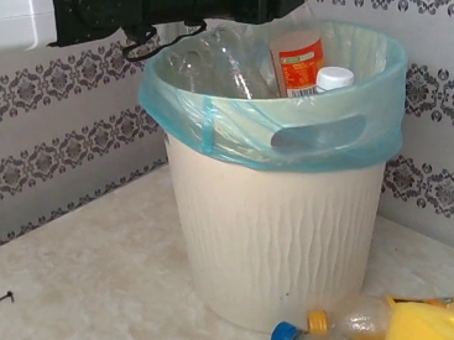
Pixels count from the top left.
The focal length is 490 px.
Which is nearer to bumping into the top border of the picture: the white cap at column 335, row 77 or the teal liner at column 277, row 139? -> the white cap
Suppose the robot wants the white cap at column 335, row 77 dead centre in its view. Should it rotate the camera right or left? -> right
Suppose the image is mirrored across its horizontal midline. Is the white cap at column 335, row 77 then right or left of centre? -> right
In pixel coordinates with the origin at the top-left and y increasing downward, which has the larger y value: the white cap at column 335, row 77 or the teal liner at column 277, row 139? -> the teal liner
